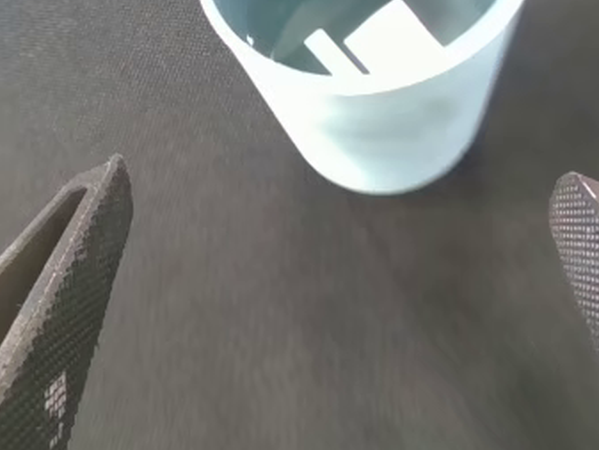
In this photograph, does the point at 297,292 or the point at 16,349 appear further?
the point at 297,292

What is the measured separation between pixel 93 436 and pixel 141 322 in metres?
0.043

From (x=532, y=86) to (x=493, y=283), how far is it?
71mm

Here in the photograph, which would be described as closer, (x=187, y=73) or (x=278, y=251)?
(x=278, y=251)

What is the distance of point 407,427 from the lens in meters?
0.187

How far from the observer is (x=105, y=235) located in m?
0.118

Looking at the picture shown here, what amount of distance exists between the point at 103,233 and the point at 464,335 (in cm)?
12.2

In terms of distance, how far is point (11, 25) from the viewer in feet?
0.824

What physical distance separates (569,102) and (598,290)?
0.105 m

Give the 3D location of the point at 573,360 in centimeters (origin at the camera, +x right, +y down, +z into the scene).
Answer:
(8.6, 4.2, 18.1)

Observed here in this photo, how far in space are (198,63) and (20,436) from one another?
0.566 feet

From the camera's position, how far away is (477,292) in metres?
0.190

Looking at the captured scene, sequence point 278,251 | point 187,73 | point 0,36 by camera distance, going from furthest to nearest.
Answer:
point 0,36
point 187,73
point 278,251

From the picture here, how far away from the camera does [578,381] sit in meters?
0.180

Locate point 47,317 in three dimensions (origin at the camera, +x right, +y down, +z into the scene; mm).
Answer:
(-41, 15, 93)

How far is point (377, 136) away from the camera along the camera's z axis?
0.134 metres

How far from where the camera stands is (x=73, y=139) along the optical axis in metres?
0.233

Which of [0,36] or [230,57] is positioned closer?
[230,57]

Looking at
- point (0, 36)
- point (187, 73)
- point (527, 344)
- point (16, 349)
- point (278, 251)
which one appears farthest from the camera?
point (0, 36)

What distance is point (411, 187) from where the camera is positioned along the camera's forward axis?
0.190 m

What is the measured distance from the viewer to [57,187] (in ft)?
0.754

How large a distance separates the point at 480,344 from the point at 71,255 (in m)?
0.134

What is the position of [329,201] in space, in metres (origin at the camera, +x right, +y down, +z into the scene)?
(0.011, -0.008, 0.206)
